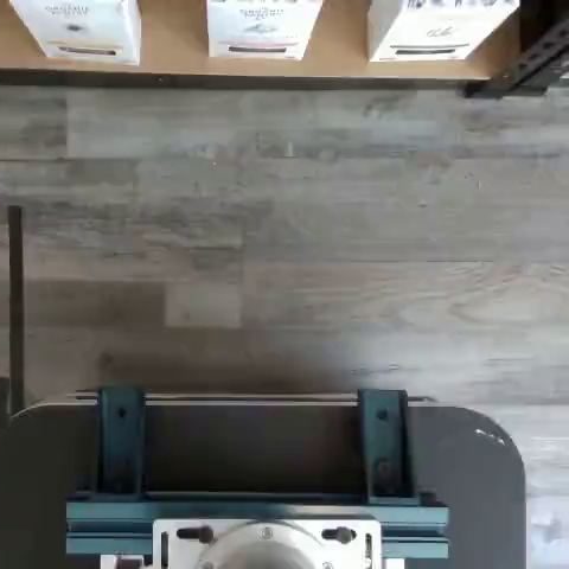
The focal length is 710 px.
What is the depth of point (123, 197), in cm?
99.4
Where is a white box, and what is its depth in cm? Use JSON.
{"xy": [409, 30], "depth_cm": 80.3}
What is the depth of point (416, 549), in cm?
58.9
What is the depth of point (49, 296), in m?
0.995
